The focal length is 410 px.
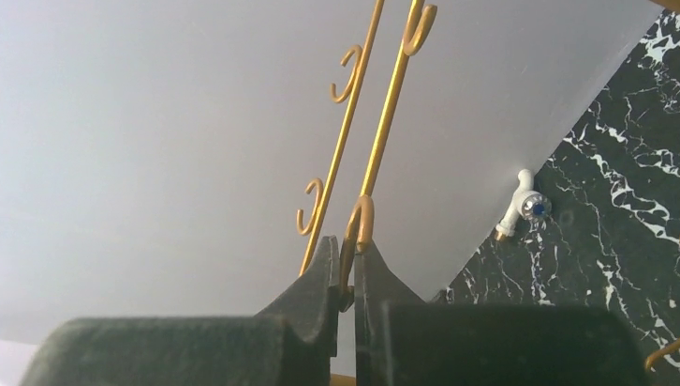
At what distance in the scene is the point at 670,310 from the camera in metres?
0.340

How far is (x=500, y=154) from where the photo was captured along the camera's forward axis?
565mm

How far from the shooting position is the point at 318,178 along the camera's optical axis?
600 mm

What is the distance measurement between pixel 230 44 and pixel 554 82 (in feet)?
1.323

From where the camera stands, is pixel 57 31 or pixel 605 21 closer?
pixel 605 21

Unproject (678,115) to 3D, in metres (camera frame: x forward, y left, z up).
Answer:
(0.382, -0.333, 0.076)

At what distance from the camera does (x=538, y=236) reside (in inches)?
20.85

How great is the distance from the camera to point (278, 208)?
2.102 ft

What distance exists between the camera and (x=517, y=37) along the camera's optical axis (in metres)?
0.466

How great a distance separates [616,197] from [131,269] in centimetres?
75.6

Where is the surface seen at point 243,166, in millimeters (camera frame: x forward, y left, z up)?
(594, 140, 38)

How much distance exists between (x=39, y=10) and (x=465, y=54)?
0.493 metres

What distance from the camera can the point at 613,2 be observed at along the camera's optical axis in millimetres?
439

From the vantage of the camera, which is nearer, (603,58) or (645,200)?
(645,200)

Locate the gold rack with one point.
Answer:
(390, 107)

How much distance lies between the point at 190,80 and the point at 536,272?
50.7 cm

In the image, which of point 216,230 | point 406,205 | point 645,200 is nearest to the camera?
point 645,200

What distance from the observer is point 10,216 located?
669mm
